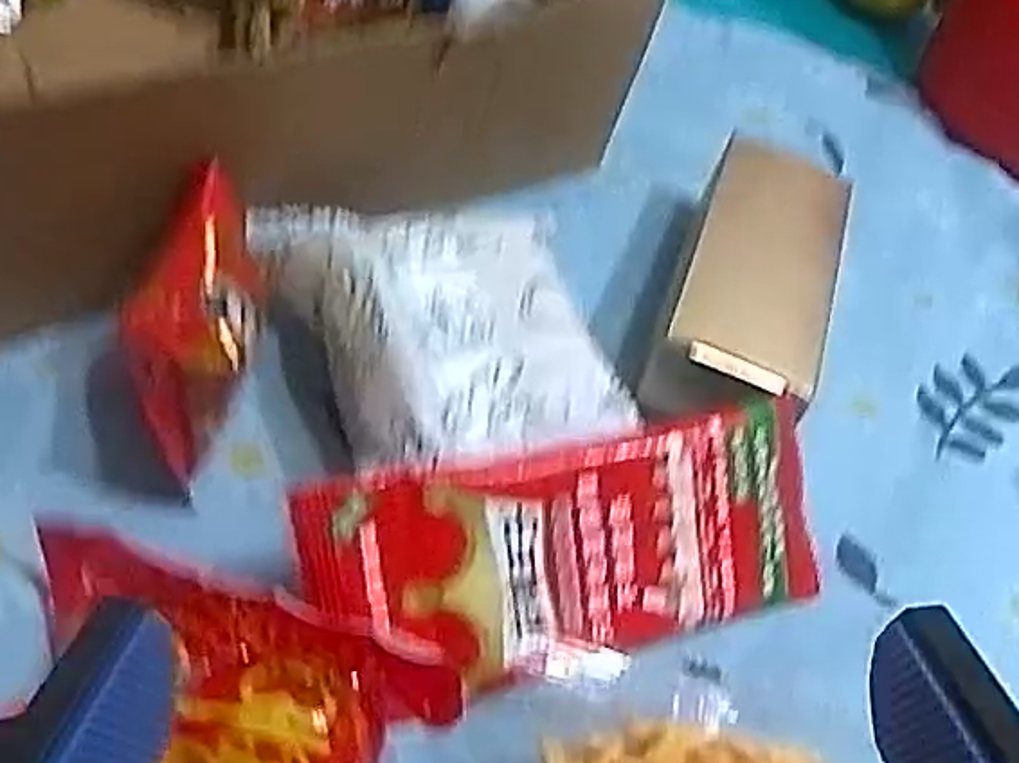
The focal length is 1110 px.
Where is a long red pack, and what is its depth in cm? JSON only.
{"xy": [555, 538], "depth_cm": 24.5}
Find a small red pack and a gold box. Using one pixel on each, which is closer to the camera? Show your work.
Small red pack: at (195, 324), depth: about 24.4 cm
Gold box: at (760, 270), depth: about 31.0 cm
Depths: 24.4 < 31.0
Closer: small red pack
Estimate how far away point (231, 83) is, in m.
0.245
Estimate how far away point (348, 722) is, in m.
0.203
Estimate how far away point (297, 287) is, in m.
0.281
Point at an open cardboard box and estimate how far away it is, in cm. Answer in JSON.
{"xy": [229, 105], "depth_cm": 25.0}
